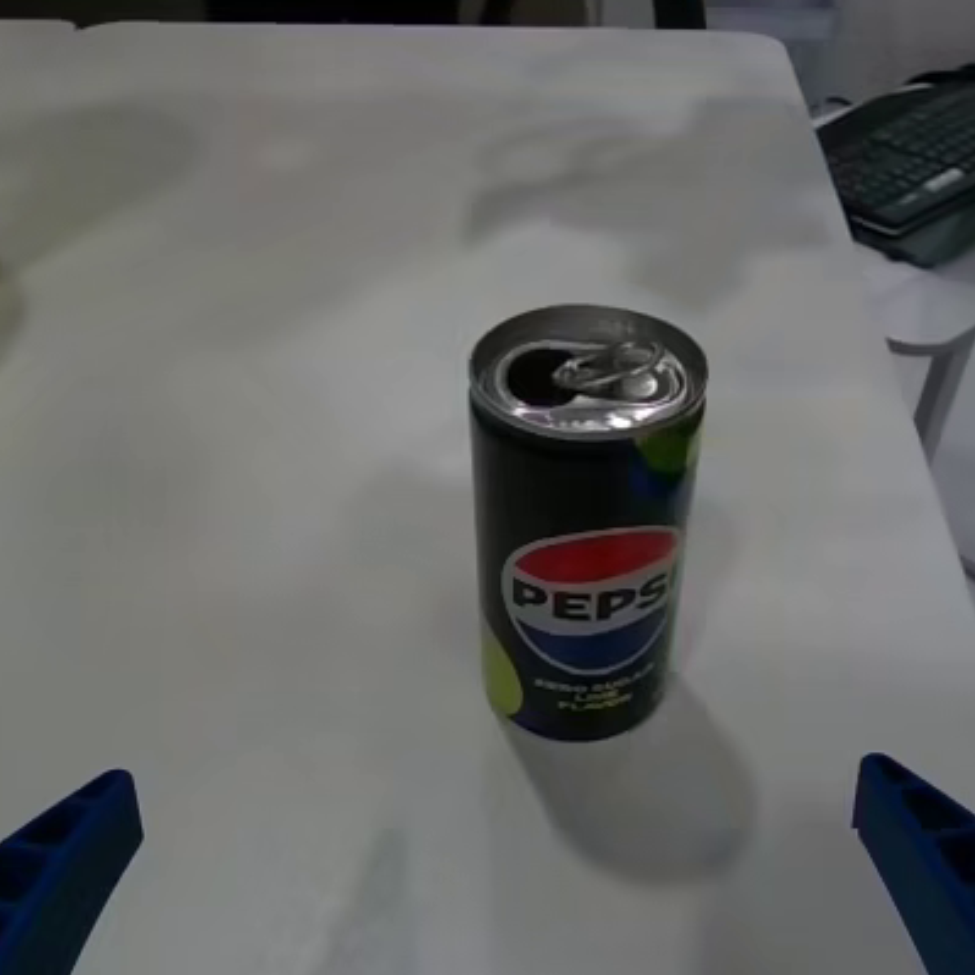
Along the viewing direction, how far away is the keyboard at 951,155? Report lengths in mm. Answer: 933 mm or so.
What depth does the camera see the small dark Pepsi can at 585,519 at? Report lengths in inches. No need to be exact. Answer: The small dark Pepsi can at 585,519 sits about 8 in away.
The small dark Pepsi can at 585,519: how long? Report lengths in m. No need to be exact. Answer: Somewhere around 0.11 m.
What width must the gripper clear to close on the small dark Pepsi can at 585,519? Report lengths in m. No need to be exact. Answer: Somewhere near 0.05 m.
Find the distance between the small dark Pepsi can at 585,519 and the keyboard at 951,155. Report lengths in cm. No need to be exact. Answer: 91 cm or so.
